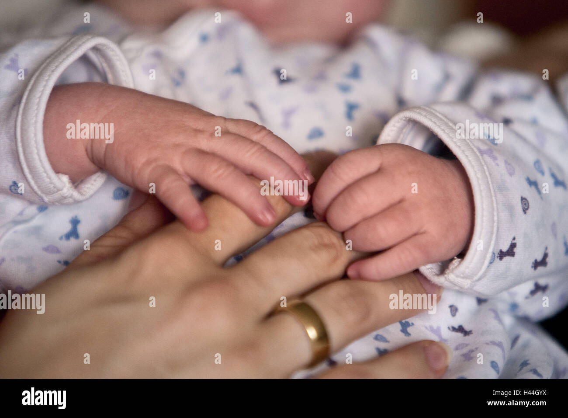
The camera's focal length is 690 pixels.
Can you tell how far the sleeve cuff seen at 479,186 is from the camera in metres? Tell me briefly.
The sleeve cuff seen at 479,186 lies at roughly 0.22 m from the camera.

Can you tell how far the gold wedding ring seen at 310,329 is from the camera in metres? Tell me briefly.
The gold wedding ring seen at 310,329 lies at roughly 0.19 m from the camera.

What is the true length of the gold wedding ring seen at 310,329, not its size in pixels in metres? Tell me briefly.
Judging from the image, the gold wedding ring seen at 310,329 is about 0.02 m long.

